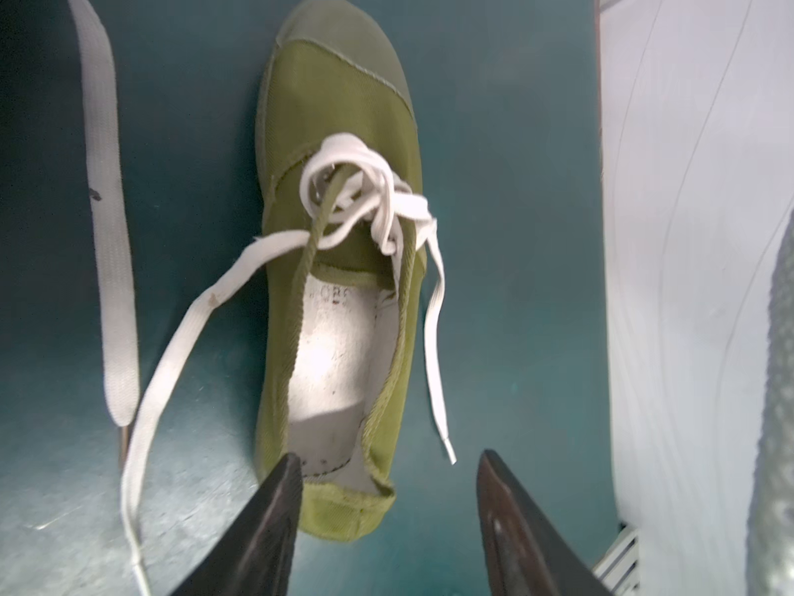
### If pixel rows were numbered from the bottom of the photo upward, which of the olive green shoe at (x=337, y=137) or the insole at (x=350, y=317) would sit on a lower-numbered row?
the insole

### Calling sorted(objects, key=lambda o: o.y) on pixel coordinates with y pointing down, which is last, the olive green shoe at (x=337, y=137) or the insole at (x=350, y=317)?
the insole

